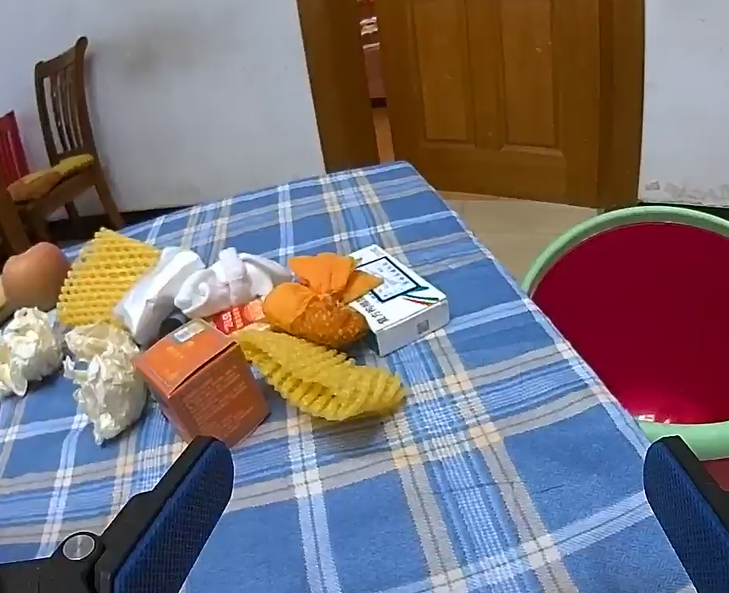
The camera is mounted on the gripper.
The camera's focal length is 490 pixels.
1. Please tell me the depth of the spot at pixel (656, 335) as seen from the camera. In cm, please. Just the number.
42.7
2. Estimate the distance between the camera and the spot at pixel (486, 203). In cm, please. Just the number.
168.5
3. How far away from the viewer does the spot at pixel (36, 315) sit, in cm? Just the number.
31.2
4. Between the spot at pixel (60, 486) and the spot at pixel (433, 207), which is nearer the lens?
spot at pixel (60, 486)
5. Depth estimate for the spot at pixel (562, 101), please. In cm, please. Just the number.
139.6
6. Range to the spot at pixel (80, 479), in cm? Just the number.
23.1
